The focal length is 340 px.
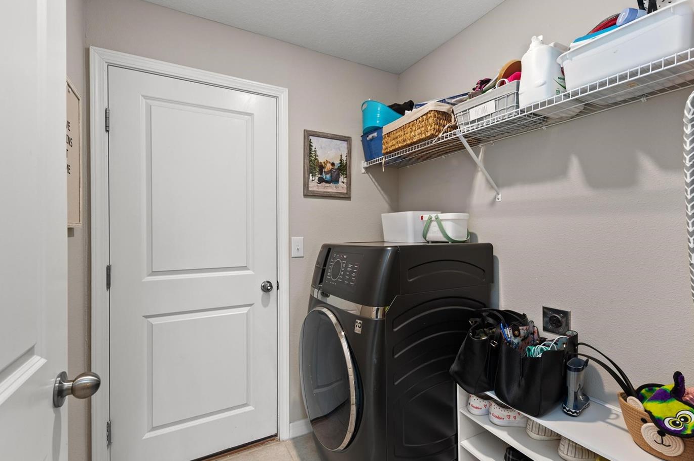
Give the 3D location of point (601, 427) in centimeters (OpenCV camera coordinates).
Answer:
(85, 66, 114)

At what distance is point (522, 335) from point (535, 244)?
0.50m

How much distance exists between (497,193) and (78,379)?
1.78 m

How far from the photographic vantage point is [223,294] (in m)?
1.95

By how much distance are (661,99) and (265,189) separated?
1.83 meters

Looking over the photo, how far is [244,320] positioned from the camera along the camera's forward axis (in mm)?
2020

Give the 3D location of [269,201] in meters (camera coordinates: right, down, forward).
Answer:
(-0.47, -0.18, 2.08)

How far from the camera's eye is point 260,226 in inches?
81.1

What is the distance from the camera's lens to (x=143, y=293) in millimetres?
1775

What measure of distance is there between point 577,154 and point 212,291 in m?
1.91

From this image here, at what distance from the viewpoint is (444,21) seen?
6.26 ft

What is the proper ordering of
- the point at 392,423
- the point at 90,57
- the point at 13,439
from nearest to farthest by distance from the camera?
the point at 13,439, the point at 392,423, the point at 90,57

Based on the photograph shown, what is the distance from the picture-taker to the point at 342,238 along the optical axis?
2.33 metres

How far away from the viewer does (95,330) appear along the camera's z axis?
1659mm

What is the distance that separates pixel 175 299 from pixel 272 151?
1.01 meters

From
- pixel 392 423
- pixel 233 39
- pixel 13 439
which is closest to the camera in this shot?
pixel 13 439

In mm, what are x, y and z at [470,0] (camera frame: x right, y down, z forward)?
(632, -1175, 1738)

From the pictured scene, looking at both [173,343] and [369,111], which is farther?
[369,111]

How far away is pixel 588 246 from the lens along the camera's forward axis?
55.1 inches

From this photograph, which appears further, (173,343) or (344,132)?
(344,132)

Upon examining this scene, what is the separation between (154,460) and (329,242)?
59.4 inches

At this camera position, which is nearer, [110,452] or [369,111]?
[110,452]

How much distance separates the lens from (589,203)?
139 cm
